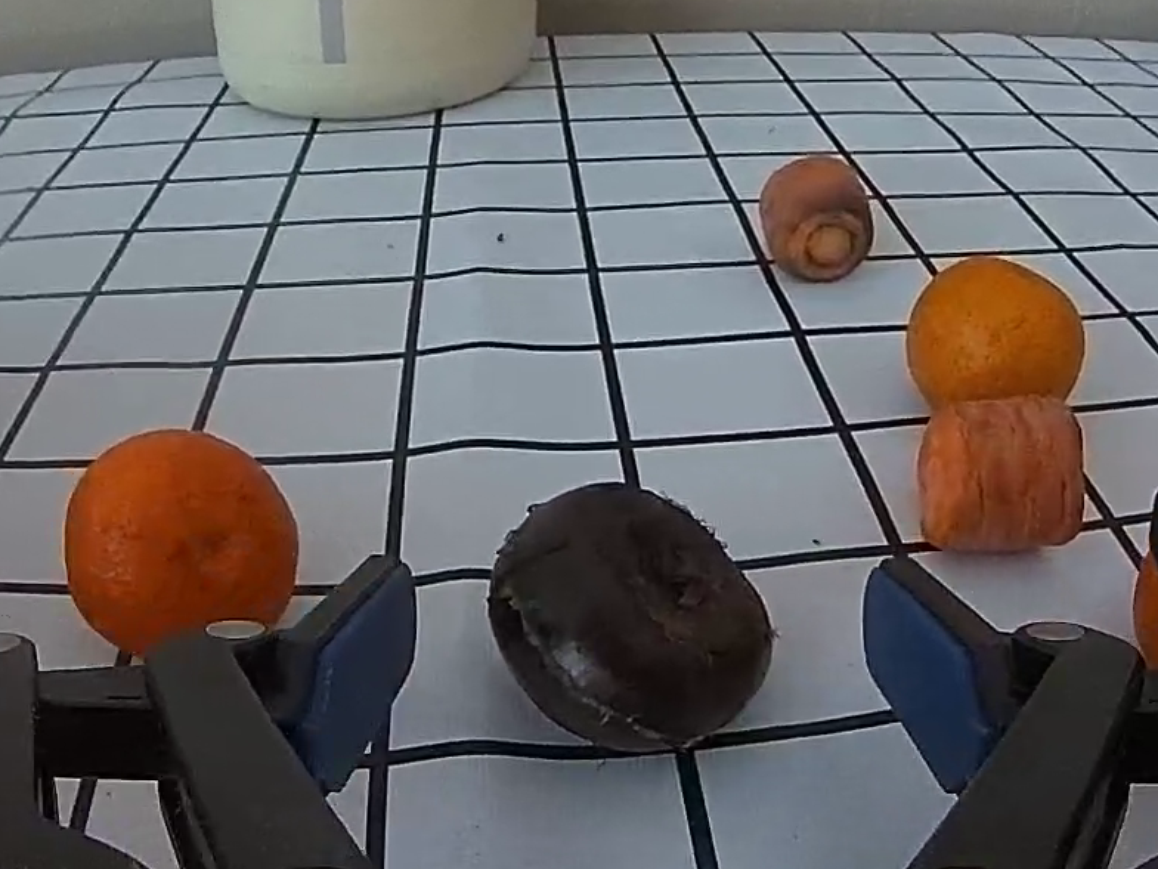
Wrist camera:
What is the Euclidean distance between the small orange fruit at <177, 529> and the dark brown round fruit at <621, 609>?
1) 69 mm
2) 25 mm
3) 114 mm
4) 42 mm
Answer:
1
What is the distance between the camera and the small orange fruit at <177, 529>?
1) 73 mm
2) 34 mm
3) 155 mm
4) 16 mm
Answer:
3
will need to grip the dark brown round fruit at <621, 609>, how wide is it
1) 58 mm
2) 34 mm
Answer:
2
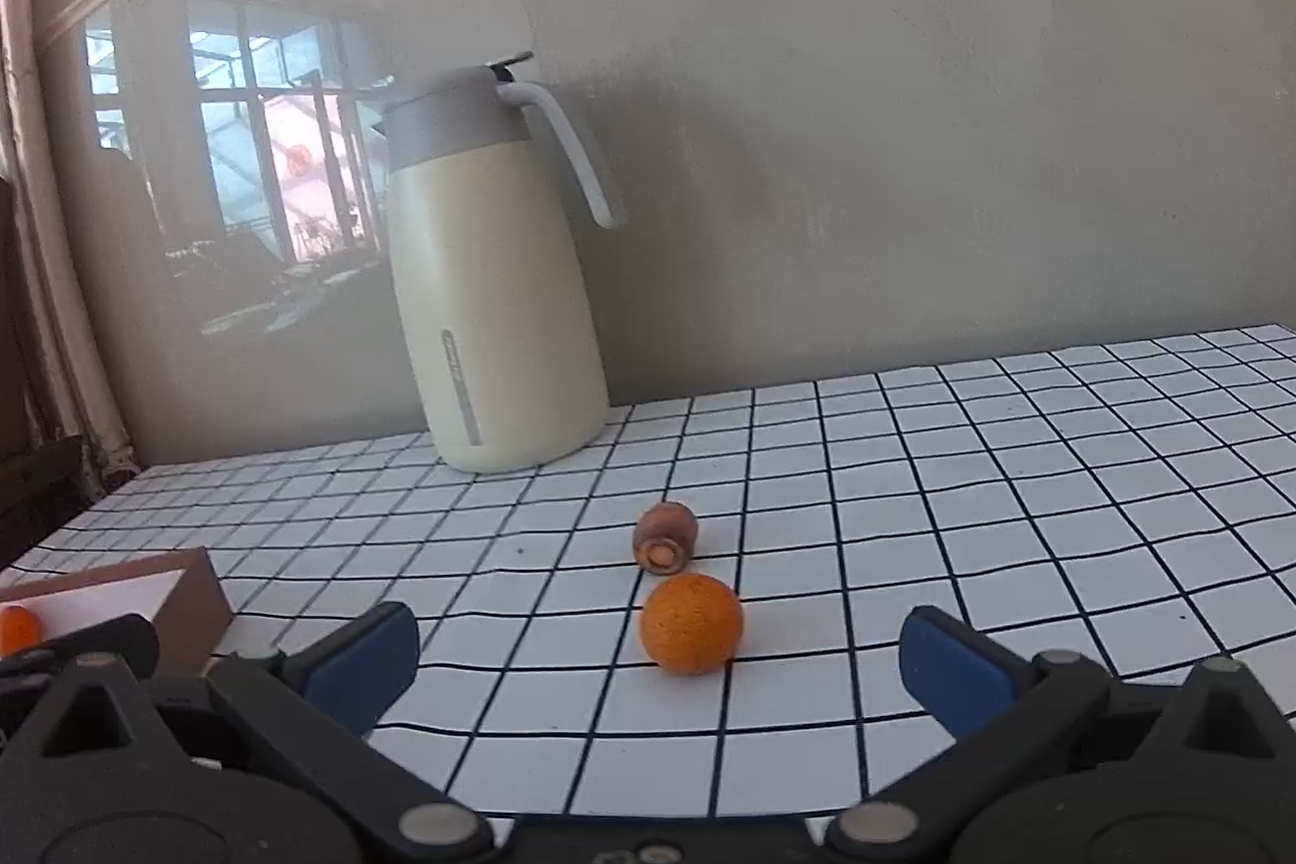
What is the Euclidean distance between the yellowish fruit at <693, 620> and the box at <176, 593>?
1) 261 mm
2) 120 mm
Answer:
1
What is the distance between the camera and the cream thermos jug?
1) 462 mm
2) 847 mm
3) 1553 mm
4) 2848 mm
Answer:
1
will need to grip the yellowish fruit at <693, 620>, how wide is it
1) 54 mm
2) 38 mm
3) 110 mm
4) 77 mm
Answer:
2
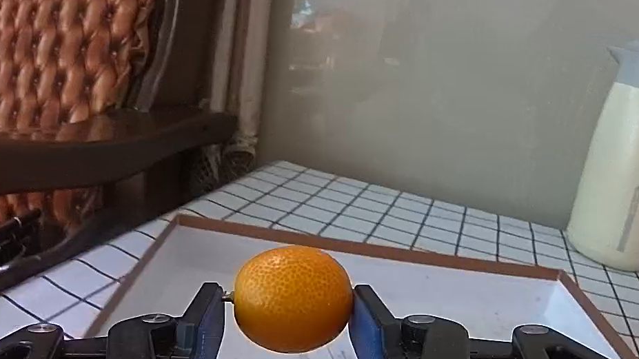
What is the Euclidean distance between the orange fruit at <293, 295> and the cream thermos jug at <631, 177>?
1) 1014 mm
2) 1908 mm
3) 539 mm
Answer:
3
What is the distance between the camera and the orange fruit at <293, 295>?
1) 212 mm
2) 86 mm
3) 135 mm
Answer:
3
will need to grip the orange fruit at <293, 295>, how wide is it
1) 98 mm
2) 33 mm
3) 57 mm
Answer:
2
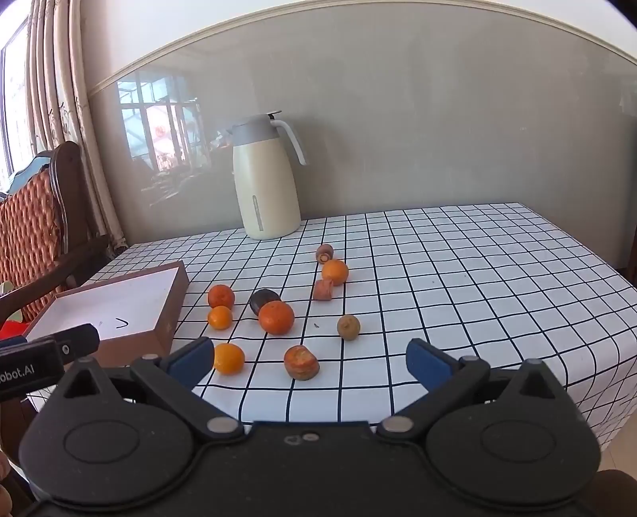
What is the Euclidean distance between the small brown round fruit at <348, 327> and the grey lid at <255, 128>?
1) 227 mm
2) 904 mm
3) 453 mm
4) 1804 mm
Answer:
3
What is the distance between the camera and the small brown round fruit at <348, 327>?
1) 319 mm
2) 1543 mm
3) 702 mm
Answer:
1
will need to grip the large orange at <275, 315>, how wide is it
1) 42 mm
2) 17 mm
3) 26 mm
Answer:
1
